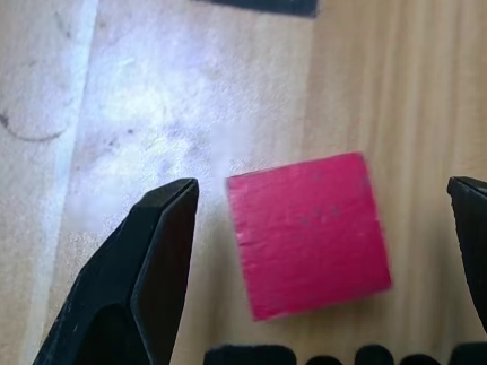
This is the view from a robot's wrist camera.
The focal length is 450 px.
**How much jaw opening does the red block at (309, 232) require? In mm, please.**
38mm or so.

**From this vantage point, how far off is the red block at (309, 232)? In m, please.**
It's 0.12m away.

